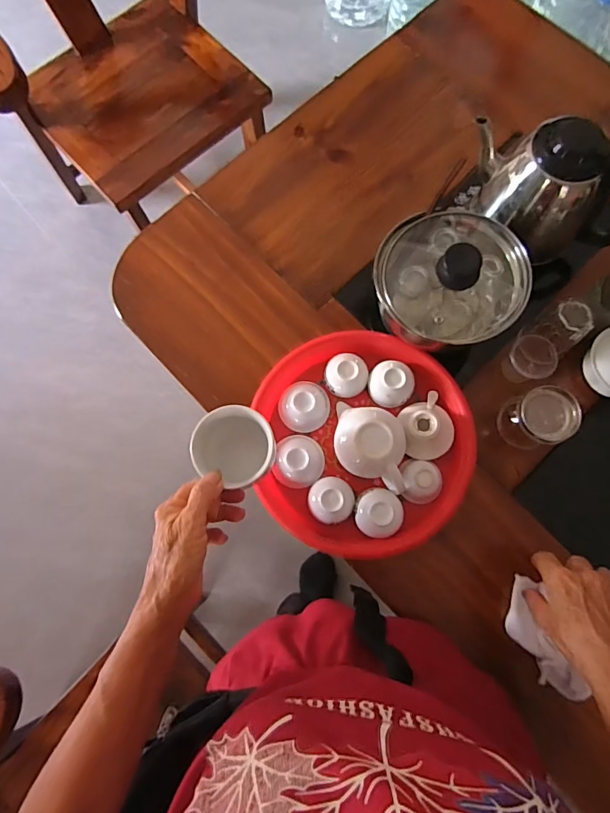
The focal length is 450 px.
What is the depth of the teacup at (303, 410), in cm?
53.9
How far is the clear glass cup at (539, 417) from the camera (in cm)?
50.8
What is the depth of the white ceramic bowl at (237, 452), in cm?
44.0
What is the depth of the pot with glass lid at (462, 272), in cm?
50.7
